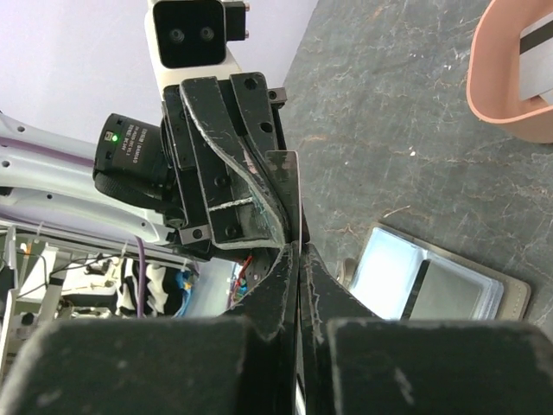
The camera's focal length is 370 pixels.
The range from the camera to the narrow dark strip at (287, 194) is 16.9 centimetres.
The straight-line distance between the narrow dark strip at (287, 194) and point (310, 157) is 36.3 centimetres.
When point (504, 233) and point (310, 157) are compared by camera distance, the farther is point (310, 157).
